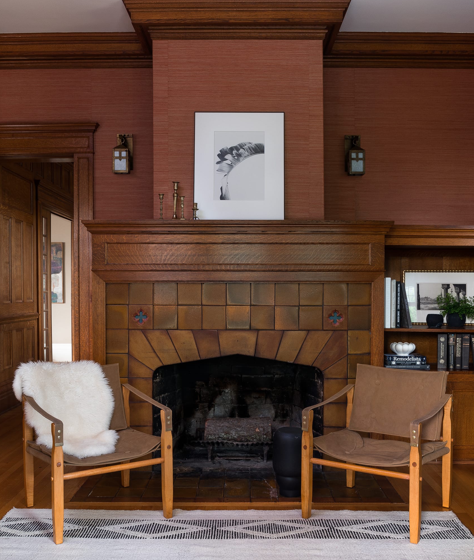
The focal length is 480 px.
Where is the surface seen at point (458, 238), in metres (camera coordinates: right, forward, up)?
(1.55, 3.36, 0.29)

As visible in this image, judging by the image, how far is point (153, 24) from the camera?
10.2ft

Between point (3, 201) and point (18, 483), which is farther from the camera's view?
point (3, 201)

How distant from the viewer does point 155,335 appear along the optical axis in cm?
312

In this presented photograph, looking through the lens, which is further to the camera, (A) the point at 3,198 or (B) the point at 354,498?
(A) the point at 3,198

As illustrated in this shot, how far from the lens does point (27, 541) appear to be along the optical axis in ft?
7.34

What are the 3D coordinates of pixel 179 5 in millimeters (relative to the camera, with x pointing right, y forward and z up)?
(-366, 3046, 1758)

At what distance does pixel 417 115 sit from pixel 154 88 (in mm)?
1984

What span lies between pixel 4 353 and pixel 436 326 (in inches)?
156

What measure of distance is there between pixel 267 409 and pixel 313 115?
2.10 m

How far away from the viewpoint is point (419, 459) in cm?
228

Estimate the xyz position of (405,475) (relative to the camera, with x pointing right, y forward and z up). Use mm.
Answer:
(795, 2282, -928)

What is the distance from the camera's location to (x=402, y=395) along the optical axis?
276 cm

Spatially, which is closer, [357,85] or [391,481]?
[391,481]

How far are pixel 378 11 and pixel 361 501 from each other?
3.06m

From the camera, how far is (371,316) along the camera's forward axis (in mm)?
3141

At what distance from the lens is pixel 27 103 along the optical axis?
143 inches

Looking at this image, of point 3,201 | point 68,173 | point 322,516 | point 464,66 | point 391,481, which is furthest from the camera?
point 68,173

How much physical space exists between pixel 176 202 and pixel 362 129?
1.58m

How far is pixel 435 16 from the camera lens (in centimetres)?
324

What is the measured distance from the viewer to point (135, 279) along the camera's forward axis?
122 inches

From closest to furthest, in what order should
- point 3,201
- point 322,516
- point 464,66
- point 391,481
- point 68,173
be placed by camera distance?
point 322,516 → point 391,481 → point 464,66 → point 3,201 → point 68,173

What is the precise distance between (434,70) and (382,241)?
1.56 m
